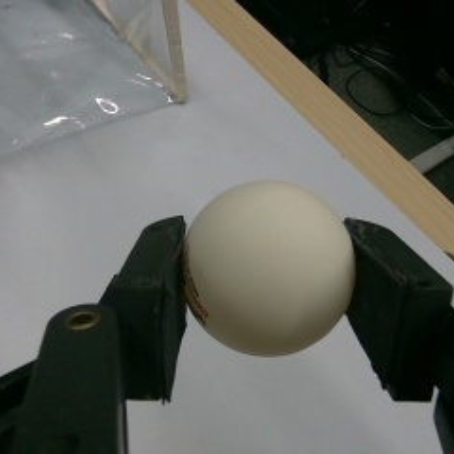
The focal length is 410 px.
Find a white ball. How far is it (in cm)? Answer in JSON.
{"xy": [267, 250], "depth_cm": 8.2}
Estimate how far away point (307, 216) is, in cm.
8.8
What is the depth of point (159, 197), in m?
0.308
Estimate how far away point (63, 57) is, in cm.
36.2
